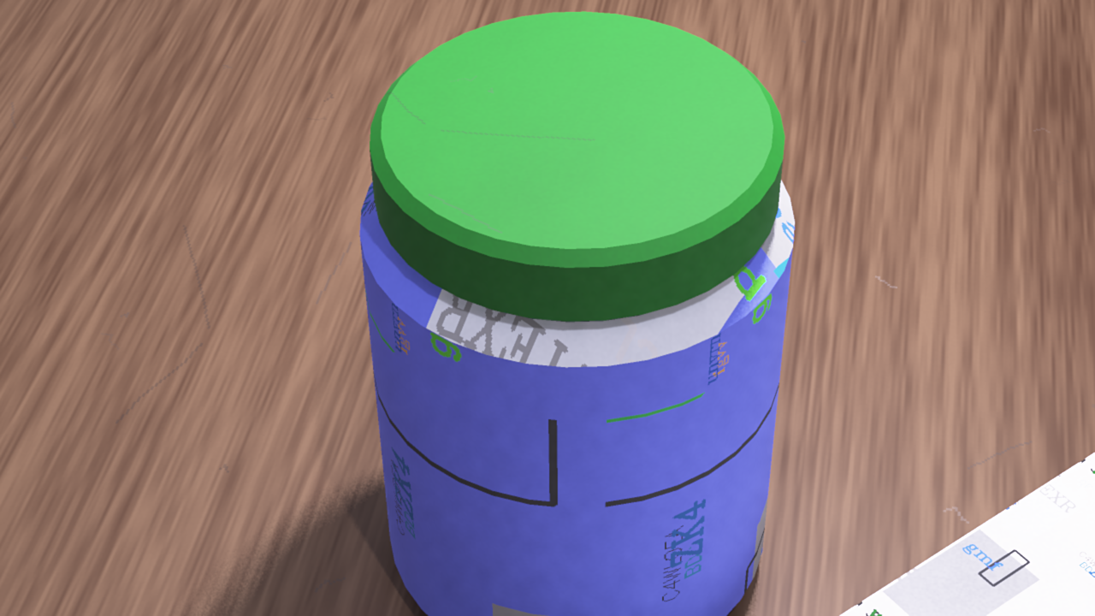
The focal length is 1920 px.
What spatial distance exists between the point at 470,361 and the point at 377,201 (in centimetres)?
3.1

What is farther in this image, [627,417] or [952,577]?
[952,577]

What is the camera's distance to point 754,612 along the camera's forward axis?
36.8 cm

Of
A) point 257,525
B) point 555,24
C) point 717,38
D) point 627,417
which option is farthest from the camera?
point 717,38

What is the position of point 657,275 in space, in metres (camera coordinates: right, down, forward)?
(0.017, -0.005, 0.292)

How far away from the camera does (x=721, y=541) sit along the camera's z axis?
34.2cm

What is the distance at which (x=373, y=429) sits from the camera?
405mm

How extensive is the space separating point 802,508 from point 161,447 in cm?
13.4

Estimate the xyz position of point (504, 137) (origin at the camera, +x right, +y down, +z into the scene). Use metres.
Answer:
(-0.007, -0.027, 0.309)

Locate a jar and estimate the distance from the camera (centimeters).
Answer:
(577, 318), 29.5 centimeters

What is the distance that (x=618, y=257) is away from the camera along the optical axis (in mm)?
289

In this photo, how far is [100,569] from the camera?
0.378m

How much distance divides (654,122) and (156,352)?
0.517 feet

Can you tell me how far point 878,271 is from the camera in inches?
17.35

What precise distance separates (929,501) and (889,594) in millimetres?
36

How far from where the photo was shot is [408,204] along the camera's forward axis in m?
0.298

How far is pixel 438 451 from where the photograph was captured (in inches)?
12.75

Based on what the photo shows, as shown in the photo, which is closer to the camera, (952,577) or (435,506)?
(435,506)
